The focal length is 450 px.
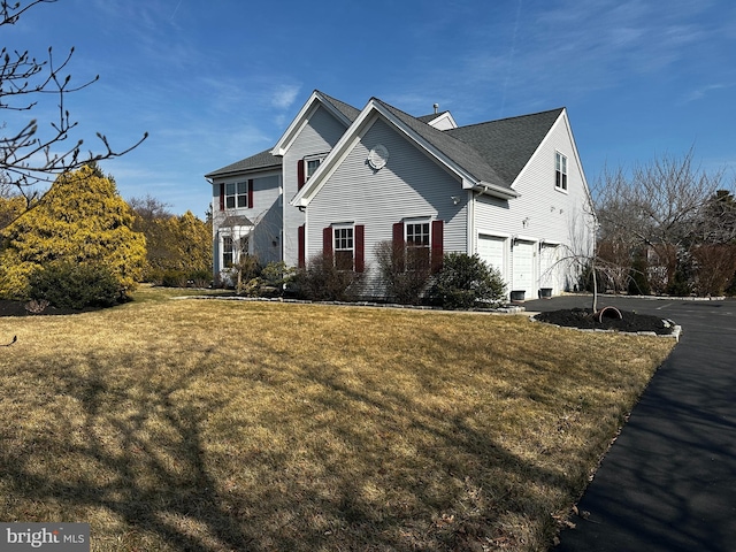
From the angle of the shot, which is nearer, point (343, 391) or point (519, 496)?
point (519, 496)

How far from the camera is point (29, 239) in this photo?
524 inches

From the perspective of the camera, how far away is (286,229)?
2075cm

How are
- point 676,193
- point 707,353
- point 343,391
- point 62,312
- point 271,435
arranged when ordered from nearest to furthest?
point 271,435, point 343,391, point 707,353, point 62,312, point 676,193

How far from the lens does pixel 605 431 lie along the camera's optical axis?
4.20 m

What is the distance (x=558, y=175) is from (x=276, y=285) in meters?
13.0

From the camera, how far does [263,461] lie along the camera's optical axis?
3561 mm

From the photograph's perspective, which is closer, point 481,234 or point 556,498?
point 556,498

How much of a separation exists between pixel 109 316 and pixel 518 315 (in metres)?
10.6

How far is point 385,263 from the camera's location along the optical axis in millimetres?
14953

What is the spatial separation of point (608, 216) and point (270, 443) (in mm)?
30090

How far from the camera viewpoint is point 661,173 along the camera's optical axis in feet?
90.7

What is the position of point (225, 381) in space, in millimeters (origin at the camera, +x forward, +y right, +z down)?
(5680, -1786, 1323)

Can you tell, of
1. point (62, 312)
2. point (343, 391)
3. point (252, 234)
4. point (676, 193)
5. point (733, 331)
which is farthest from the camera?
point (676, 193)

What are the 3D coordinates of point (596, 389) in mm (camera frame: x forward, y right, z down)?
(5496, 2777, 1378)

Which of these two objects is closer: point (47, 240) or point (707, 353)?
point (707, 353)

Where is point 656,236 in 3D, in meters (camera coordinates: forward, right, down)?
(27.27, 17.39, -2.39)

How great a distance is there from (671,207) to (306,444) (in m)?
30.4

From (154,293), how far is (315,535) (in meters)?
19.0

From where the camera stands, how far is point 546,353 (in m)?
7.32

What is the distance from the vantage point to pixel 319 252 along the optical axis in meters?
17.5

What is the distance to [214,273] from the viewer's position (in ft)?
79.7

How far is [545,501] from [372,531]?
1.19 meters
